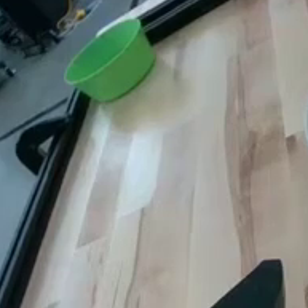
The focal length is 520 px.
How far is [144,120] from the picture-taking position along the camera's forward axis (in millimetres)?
618

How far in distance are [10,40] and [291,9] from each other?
3.803 m

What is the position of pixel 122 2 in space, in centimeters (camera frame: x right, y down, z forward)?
(-17.7, -94.9, 347.8)

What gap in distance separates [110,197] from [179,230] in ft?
0.427

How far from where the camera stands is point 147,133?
1.947ft

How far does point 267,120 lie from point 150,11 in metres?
0.412

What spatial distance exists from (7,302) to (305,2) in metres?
0.448

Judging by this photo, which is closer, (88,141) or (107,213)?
(107,213)

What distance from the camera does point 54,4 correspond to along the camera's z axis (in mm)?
3972

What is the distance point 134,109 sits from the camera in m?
0.660

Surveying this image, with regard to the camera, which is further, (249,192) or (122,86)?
(122,86)

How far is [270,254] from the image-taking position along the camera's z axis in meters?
0.340

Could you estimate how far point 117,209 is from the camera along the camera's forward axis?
1.670ft

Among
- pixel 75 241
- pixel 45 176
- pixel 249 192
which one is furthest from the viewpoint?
pixel 45 176

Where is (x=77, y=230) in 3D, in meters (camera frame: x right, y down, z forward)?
(-0.071, 0.075, 0.527)

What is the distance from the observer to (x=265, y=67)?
0.538m

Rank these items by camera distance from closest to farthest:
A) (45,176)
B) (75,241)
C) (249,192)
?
(249,192)
(75,241)
(45,176)

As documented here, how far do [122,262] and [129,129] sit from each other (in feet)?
0.708

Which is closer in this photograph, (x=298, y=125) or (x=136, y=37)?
(x=298, y=125)

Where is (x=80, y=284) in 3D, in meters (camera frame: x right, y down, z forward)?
(-0.060, 0.111, 0.455)

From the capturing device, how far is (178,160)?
508 millimetres

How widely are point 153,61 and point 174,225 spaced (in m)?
0.359

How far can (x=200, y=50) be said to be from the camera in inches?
26.56
